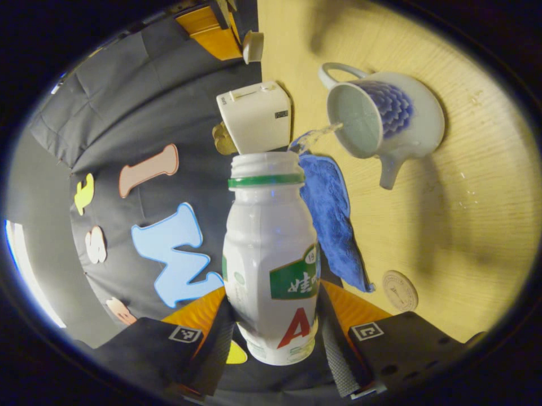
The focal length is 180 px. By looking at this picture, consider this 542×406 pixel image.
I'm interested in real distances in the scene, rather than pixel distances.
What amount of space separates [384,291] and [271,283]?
336 millimetres

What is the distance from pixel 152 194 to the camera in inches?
22.66

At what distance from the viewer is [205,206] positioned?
0.550m

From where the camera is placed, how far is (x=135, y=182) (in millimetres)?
591

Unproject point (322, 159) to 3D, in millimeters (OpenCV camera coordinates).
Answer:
(109, -105, 360)

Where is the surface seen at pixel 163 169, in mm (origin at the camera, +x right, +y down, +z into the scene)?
(-406, -146, 586)

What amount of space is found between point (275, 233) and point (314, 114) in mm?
353

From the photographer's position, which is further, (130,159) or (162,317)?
(130,159)

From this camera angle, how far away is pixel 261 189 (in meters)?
0.082

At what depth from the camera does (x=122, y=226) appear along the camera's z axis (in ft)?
1.870

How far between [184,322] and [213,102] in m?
0.793

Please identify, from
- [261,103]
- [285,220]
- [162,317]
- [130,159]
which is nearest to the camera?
[285,220]

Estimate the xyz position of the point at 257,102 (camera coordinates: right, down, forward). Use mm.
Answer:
(-30, -256, 348)

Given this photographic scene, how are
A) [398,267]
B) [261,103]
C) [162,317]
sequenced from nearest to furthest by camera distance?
[398,267] → [261,103] → [162,317]

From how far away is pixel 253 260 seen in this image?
0.259 ft

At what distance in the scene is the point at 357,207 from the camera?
1.048ft

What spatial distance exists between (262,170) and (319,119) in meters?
0.318

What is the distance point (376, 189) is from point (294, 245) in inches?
8.84

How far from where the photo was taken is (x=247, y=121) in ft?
1.209

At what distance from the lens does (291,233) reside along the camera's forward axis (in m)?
0.082

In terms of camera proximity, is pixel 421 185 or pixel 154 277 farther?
pixel 154 277

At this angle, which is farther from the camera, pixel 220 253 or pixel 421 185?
pixel 220 253

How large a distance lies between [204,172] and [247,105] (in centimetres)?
30.8
